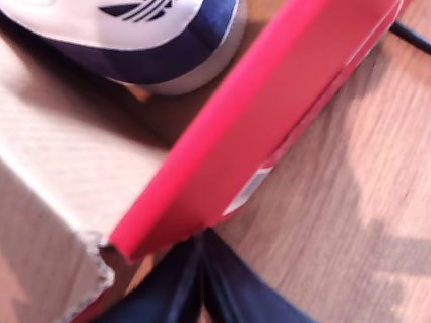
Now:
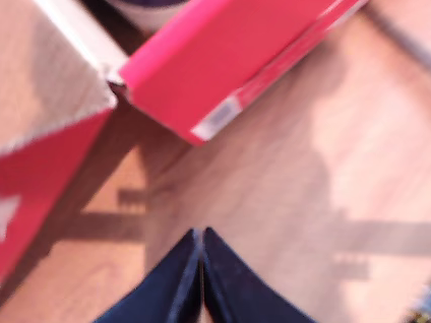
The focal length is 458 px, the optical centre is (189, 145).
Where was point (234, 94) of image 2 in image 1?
[263, 166]
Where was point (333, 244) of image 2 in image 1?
[411, 304]
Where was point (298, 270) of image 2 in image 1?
out of view
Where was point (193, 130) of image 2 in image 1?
[224, 213]
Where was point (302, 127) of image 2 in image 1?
[349, 171]
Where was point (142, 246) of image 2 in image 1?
out of view
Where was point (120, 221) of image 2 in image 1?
hidden
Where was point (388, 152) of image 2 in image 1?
out of view
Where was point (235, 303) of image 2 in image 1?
on the gripper
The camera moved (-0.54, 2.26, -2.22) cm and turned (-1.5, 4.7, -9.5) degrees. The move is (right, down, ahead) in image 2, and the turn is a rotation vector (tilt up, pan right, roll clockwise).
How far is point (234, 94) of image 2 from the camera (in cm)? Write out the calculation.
Same point in image 1: (263, 166)
Lens distortion: small
Corrected for the turn = (263, 166) rotated by (1.5, -4.7, 9.5) degrees = (222, 163)
Parallax in y = 163 − 94 = 69 px
Pixels from centre = 163 − 145 = 18 px
Depth = (focal length × move down − pixels from centre × move ahead) ÷ parallax = (458 × 2.26 − 18 × (-2.22)) ÷ 69 = (1035.08 − (-39.96)) ÷ 69 = 1075.04 ÷ 69 = 15.6 cm
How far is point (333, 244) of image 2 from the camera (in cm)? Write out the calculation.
Same point in image 1: (411, 304)
Lens distortion: small
Corrected for the turn = (411, 304) rotated by (1.5, -4.7, 9.5) degrees = (338, 316)
Parallax in y = 316 − 244 = 72 px
Pixels from centre = 316 − 145 = 171 px
Depth = (focal length × move down − pixels from centre × move ahead) ÷ parallax = (458 × 2.26 − 171 × (-2.22)) ÷ 72 = (1035.08 − (-379.62)) ÷ 72 = 1414.7 ÷ 72 = 19.6 cm
